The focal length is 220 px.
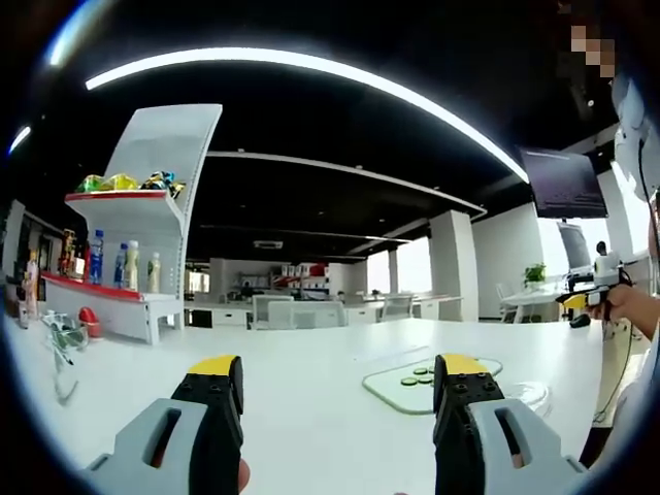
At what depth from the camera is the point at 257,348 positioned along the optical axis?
2.163ft

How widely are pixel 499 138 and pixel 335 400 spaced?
3.350 meters

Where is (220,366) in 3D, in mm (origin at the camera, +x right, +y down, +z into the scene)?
(-55, 55, 83)

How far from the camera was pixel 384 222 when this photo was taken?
5.054 meters

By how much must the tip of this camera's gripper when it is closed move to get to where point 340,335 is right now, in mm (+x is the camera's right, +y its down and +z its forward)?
(21, 324, 797)

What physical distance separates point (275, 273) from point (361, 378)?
5.724 metres

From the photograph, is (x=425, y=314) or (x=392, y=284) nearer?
(x=425, y=314)

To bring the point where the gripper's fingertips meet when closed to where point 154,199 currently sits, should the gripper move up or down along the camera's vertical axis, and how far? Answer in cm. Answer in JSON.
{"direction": "up", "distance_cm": 24.1}

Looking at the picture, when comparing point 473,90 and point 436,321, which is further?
point 473,90

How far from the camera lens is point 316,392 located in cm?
34.8

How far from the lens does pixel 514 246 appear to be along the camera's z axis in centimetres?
368.7

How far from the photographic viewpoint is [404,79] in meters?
1.579

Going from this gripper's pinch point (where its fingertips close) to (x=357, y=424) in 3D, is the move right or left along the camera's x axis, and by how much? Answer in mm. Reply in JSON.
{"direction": "right", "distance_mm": 31}

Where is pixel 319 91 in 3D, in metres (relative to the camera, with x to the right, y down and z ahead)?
(-0.181, -1.656, 1.813)

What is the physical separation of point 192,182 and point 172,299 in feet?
1.932

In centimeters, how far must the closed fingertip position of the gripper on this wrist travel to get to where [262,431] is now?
22.4

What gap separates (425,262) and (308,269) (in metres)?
3.111

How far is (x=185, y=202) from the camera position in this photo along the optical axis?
2.829 feet

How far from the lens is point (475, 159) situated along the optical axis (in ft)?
8.892

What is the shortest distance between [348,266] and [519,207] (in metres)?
4.736

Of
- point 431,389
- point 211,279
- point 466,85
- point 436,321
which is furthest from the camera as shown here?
point 211,279

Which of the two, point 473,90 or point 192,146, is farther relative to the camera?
point 473,90

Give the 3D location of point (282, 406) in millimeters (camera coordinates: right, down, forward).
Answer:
(-89, 253, 282)

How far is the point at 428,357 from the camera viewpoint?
509 millimetres

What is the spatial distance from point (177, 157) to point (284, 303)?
102.5 centimetres

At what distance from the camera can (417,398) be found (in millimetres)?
283

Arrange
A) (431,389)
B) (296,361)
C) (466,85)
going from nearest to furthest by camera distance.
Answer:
(431,389)
(296,361)
(466,85)
